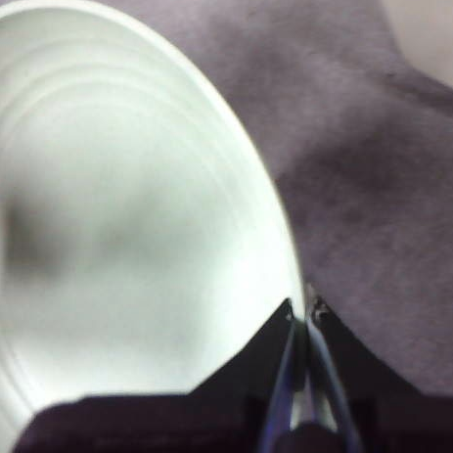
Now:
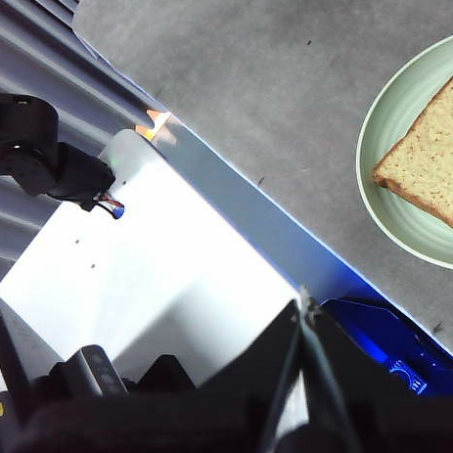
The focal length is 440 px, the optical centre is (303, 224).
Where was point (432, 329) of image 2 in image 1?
out of view
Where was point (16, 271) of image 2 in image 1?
out of view
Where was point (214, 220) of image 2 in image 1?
hidden
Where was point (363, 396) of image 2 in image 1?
on the gripper
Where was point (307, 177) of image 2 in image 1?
hidden
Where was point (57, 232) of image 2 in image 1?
out of view
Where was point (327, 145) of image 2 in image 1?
hidden
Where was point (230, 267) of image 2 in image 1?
out of view
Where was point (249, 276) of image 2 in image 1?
out of view
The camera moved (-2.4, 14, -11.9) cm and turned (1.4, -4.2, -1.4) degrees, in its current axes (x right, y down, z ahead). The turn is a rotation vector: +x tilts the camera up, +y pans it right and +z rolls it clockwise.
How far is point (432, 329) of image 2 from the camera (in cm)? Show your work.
Match in image 1: out of view, so can't triangulate
Estimated depth ≈ 32.4 cm
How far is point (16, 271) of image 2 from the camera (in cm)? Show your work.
Match in image 1: out of view, so can't triangulate
Estimated depth ≈ 59.2 cm
